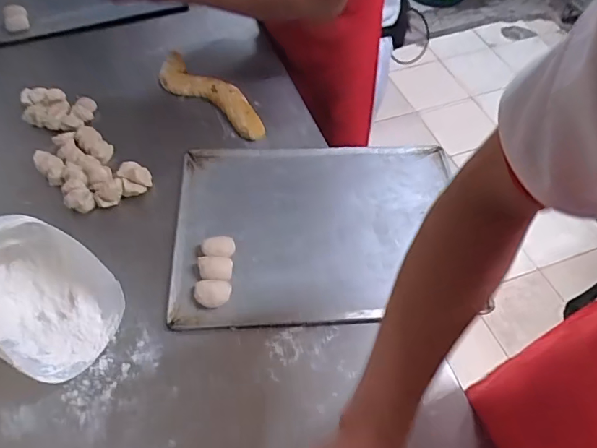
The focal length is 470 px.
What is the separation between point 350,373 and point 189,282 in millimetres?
262

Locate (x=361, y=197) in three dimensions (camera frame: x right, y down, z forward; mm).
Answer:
(102, -43, 774)

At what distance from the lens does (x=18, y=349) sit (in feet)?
1.975

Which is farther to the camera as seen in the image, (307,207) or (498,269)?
(307,207)

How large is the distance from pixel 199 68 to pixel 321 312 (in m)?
0.824

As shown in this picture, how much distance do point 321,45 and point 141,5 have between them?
1.483 ft

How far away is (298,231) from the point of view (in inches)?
29.45

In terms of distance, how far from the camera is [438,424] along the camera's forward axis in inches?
22.98

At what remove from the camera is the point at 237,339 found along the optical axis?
2.093 ft

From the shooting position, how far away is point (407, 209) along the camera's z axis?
0.755 meters

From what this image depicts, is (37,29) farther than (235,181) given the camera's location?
Yes

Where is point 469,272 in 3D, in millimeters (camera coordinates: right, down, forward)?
(150, 43, 416)

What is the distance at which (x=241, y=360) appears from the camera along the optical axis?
621 mm

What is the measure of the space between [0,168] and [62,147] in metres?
0.105

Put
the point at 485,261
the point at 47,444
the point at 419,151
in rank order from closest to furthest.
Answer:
the point at 485,261 < the point at 47,444 < the point at 419,151

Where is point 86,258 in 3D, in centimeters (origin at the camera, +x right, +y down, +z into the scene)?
(-28.1, 4.5, 62.8)

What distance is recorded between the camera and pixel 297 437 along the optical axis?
55.7cm

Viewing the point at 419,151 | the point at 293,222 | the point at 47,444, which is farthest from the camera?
the point at 419,151

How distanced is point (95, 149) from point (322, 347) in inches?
20.68

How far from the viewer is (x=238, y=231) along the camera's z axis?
2.423 ft

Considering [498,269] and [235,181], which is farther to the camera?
[235,181]

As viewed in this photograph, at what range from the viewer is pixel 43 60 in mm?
998

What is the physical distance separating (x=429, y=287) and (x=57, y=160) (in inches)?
26.97
